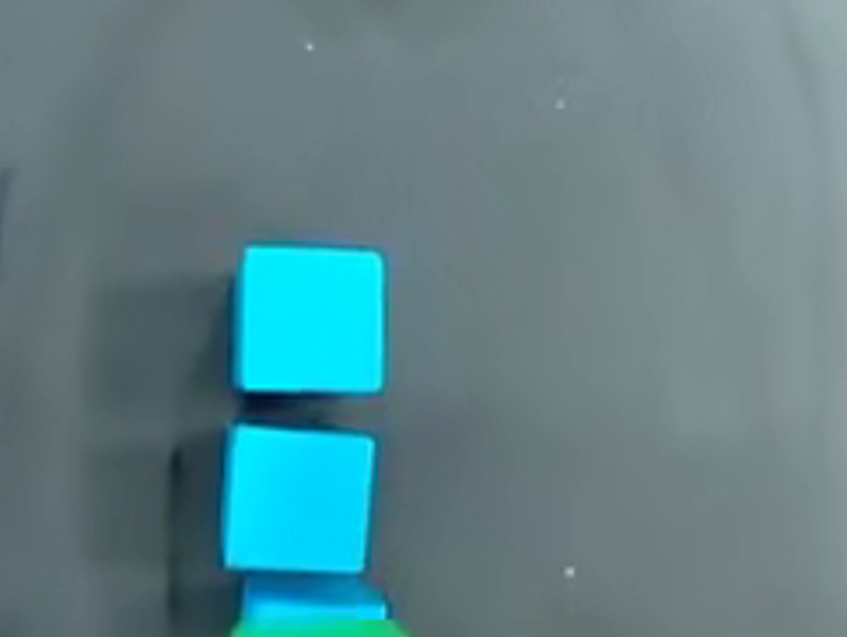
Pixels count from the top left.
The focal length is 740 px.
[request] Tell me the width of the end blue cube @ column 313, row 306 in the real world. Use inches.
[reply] 1.2 inches.
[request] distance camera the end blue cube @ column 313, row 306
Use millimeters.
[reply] 155 millimeters.
